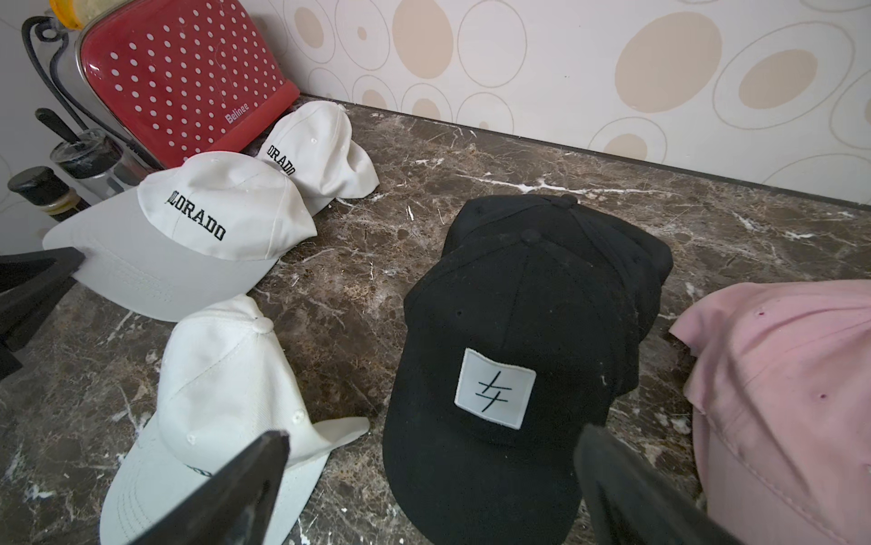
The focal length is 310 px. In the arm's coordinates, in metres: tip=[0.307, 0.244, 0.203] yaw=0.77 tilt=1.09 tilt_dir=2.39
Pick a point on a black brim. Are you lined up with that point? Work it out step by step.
Black brim: at (479, 492)
Going straight down, the gripper lands at: (453, 482)
Gap right in the image ≈ 0.018 m
Gap up in the image ≈ -0.006 m
Image right, in the arm's axes = (cos(yaw), sin(yaw)) = (cos(0.77), sin(0.77)) = (0.718, 0.696)
Image up, in the arm's axes = (-sin(yaw), cos(yaw)) = (-0.696, 0.718)
Move = gap right × image right + gap up × image up = 0.018 × (0.718, 0.696) + (-0.006) × (-0.696, 0.718) = (0.017, 0.008) m
Goal = tip + move = (0.307, 0.244) + (0.017, 0.008) = (0.324, 0.252) m
Length of the move = √(0.017² + 0.008²) = 0.019 m
Lined up (within 0.02 m)? 0.019 < 0.02, so yes
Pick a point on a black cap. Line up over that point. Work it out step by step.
Black cap: at (515, 360)
Going straight down, the gripper lands at: (453, 482)
Gap right in the image ≈ 0.044 m
Gap up in the image ≈ 0.060 m
Image right, in the arm's axes = (cos(yaw), sin(yaw)) = (cos(0.77), sin(0.77)) = (0.718, 0.696)
Image up, in the arm's axes = (-sin(yaw), cos(yaw)) = (-0.696, 0.718)
Move = gap right × image right + gap up × image up = 0.044 × (0.718, 0.696) + 0.060 × (-0.696, 0.718) = (-0.010, 0.074) m
Goal = tip + move = (0.307, 0.244) + (-0.010, 0.074) = (0.297, 0.318) m
Length of the move = √((-0.010)² + 0.074²) = 0.075 m
Lined up already (within 0.02 m)? 0.075 ≥ 0.02, so no
